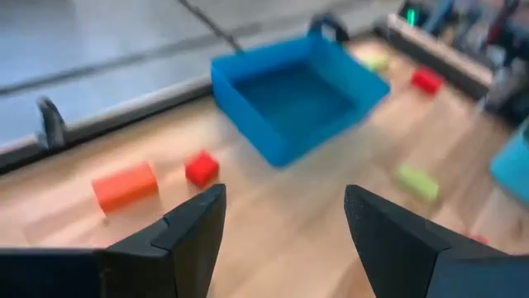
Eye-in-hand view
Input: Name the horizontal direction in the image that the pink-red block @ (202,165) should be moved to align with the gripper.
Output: right
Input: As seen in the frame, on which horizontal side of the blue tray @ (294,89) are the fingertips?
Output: left
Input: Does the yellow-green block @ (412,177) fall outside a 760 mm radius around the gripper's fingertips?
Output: no
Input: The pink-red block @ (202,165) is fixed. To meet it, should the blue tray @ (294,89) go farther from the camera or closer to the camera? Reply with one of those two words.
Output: closer
